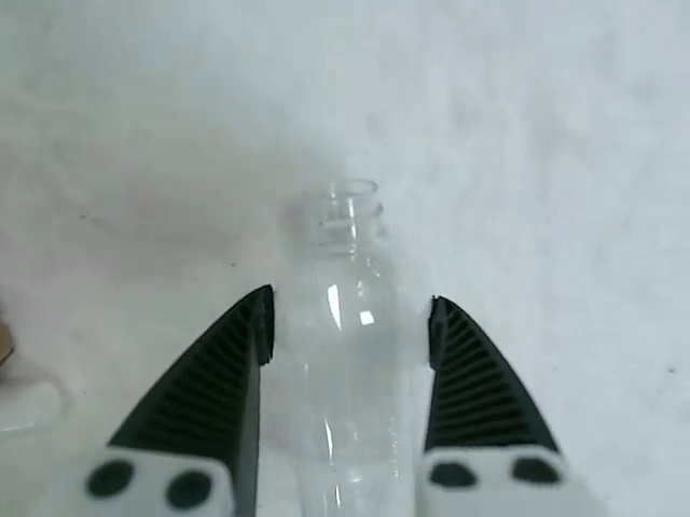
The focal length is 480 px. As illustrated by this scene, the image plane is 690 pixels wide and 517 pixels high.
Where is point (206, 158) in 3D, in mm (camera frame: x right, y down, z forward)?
(-42, -28, 138)

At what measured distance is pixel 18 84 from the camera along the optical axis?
0.419 feet

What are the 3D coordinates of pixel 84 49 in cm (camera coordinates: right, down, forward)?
(-6.8, -5.3, 12.3)

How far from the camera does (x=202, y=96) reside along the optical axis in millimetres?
130

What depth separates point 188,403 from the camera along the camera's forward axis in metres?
0.095

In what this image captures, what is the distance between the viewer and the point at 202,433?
0.088m

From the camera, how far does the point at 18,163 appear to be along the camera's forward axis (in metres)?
0.138

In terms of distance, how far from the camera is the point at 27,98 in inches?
5.09

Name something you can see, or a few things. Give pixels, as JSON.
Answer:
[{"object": "capless clear bottle", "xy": [345, 323]}]

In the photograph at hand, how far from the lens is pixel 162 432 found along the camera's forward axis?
8.6 cm

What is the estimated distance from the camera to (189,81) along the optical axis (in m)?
0.128
